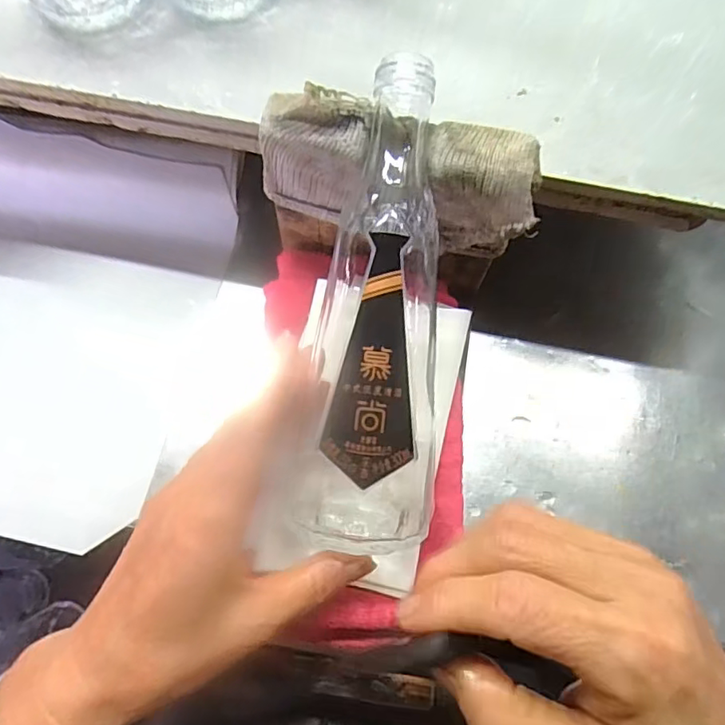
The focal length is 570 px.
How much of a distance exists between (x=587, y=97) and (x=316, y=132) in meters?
0.14

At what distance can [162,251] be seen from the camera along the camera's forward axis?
16.52 inches

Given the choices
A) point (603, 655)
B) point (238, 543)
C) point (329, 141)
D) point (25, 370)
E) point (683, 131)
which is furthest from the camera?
point (25, 370)

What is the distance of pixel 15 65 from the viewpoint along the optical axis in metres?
0.29

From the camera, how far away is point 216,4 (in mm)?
302

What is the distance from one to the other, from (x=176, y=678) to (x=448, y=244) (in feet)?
0.73

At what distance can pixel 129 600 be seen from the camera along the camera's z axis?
21.1 centimetres

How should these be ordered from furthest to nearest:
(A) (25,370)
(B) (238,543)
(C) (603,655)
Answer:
(A) (25,370) → (B) (238,543) → (C) (603,655)

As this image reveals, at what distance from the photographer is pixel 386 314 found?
23.2 cm

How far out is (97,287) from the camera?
0.41 m

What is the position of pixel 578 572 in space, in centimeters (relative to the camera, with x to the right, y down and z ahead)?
(6.7, 6.5, 17.5)

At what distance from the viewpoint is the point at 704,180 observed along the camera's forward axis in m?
0.28

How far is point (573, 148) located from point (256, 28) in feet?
0.58

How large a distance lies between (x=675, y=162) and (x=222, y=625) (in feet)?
0.97

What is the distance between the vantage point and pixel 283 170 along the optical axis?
0.27 metres

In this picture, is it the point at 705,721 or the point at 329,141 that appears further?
the point at 329,141

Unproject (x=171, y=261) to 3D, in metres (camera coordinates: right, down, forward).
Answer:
(-0.143, -0.075, 0.423)

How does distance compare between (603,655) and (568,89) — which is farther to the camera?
(568,89)

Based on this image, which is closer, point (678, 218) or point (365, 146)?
point (365, 146)

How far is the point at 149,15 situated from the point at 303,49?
0.275 ft

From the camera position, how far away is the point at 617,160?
280 millimetres

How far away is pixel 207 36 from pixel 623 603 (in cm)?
32.0

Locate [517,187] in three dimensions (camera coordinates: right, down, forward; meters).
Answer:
(0.067, -0.076, 0.246)
